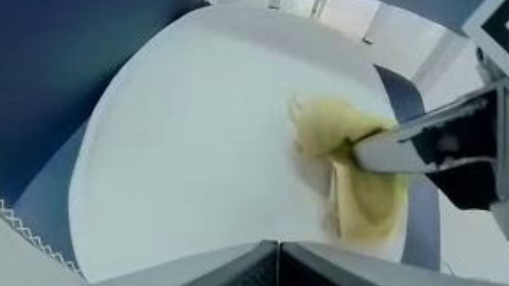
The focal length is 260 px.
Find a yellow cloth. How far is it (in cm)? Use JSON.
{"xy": [365, 202], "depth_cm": 20.1}
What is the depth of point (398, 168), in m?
0.17
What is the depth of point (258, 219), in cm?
19.6
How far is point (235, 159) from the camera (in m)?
0.22
